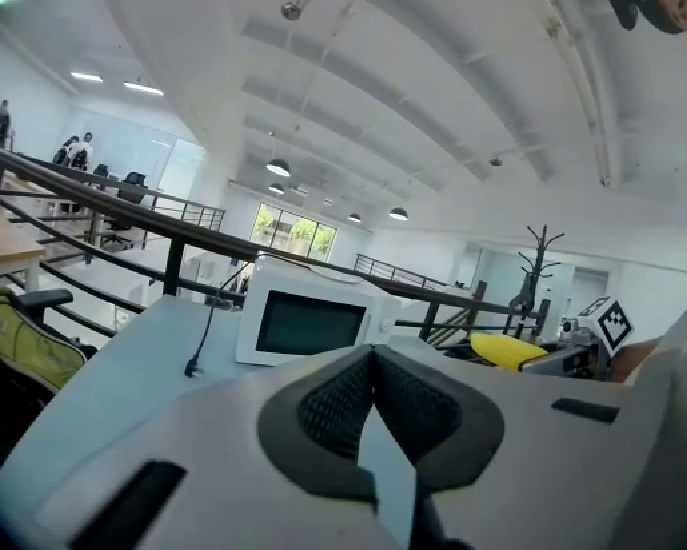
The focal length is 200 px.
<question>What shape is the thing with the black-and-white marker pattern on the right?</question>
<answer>It is shaped like a cube.</answer>
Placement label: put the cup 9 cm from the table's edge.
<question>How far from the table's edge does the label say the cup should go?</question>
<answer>The label says it should go 9 cm from the table's edge.</answer>
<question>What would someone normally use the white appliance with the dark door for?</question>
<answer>Heating food</answer>
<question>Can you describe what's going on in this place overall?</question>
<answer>This is a bright, white indoor space that looks like an office, with dark railings, desks and chairs. A light-coloured table in front holds a few things, and a gripper's dark fingers reach into the view. In the background there are hanging lamps, a window with greenery outside and a few people off to the left.</answer>
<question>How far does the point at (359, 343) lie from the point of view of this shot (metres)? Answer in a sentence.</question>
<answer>I'd say 0.60 meters.</answer>
